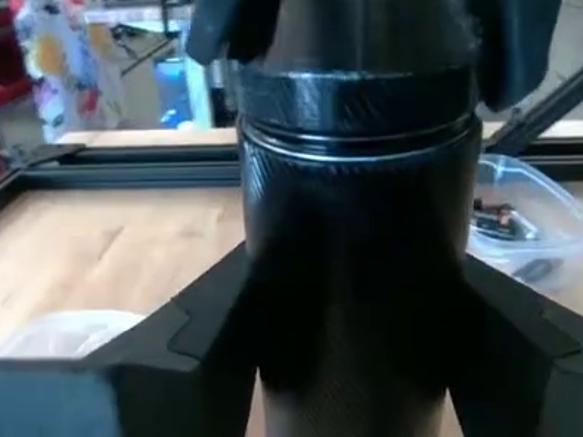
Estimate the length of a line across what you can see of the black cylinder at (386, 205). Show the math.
Physical span: about 3.7 cm
Endpoints: (245, 205), (470, 205)
Span in the image = 470 - 245 = 225 px
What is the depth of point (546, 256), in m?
0.343
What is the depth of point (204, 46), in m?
0.074
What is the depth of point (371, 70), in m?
0.063
